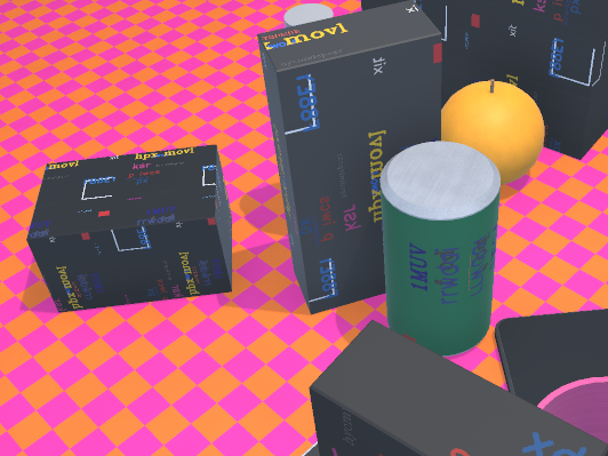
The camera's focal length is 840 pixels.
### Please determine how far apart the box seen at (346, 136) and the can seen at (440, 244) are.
79 mm

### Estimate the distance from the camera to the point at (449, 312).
484 mm

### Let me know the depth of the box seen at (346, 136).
466 mm

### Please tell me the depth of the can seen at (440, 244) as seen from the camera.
447 mm

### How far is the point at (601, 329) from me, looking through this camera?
509 mm

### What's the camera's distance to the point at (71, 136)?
731 mm

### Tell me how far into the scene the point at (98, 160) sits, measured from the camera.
584 mm

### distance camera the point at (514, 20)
605 mm

